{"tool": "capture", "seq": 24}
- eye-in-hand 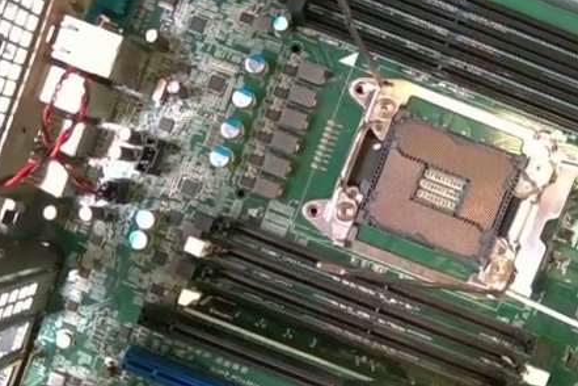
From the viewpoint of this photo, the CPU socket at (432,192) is 0.223 m away.
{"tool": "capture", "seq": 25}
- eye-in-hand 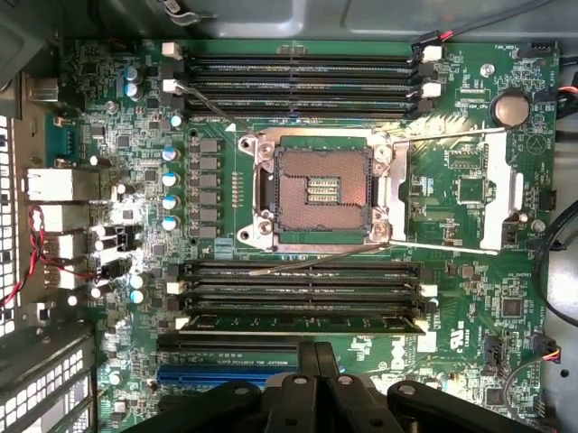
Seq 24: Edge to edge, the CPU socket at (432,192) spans 0.058 m.
